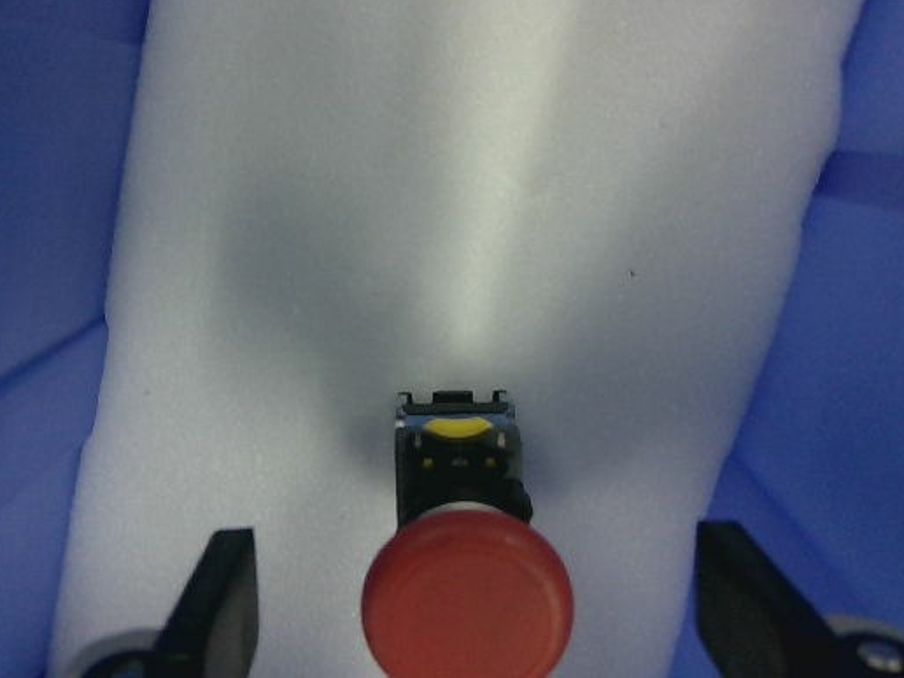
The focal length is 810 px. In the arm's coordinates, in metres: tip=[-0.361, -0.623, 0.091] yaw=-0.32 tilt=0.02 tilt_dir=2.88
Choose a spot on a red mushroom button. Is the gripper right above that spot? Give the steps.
Red mushroom button: pixel (465, 600)
Spot straight below the gripper: (471, 550)
Error right in the picture ≈ -0.003 m
Error up in the picture ≈ -0.002 m
Picture right, in the arm's axes = (cos(yaw), sin(yaw)) = (cos(-0.32), sin(-0.32)) = (0.949, -0.315)
Picture up, in the arm's axes = (-sin(yaw), cos(yaw)) = (0.315, 0.949)
Move = error right × picture right + error up × picture up = -0.003 × (0.949, -0.315) + (-0.002) × (0.315, 0.949) = (-0.003, -0.001) m
Target = tip + move = (-0.361, -0.623) + (-0.003, -0.001) = (-0.364, -0.624) m
Length of the move = √((-0.003)² + (-0.001)²) = 0.003 m
Lined up (within 0.02 m)? 0.003 < 0.02, so yes
